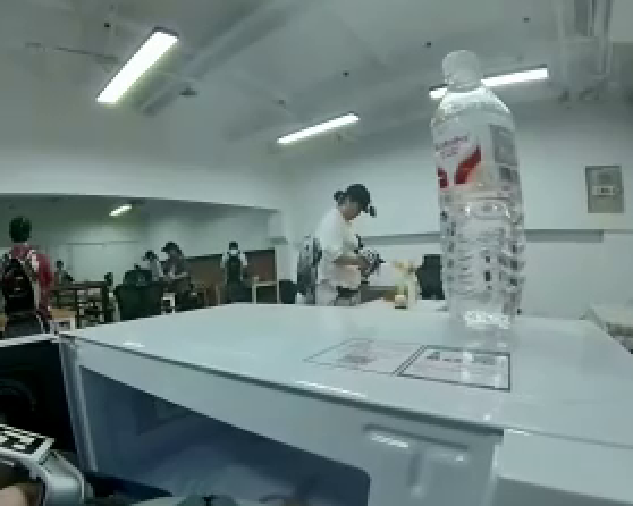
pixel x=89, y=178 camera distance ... 3.73 m
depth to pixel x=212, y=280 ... 5.20 m
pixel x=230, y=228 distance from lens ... 5.67 m
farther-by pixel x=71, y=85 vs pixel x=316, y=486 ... 3.17 m
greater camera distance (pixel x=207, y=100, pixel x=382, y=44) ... pixel x=207, y=100
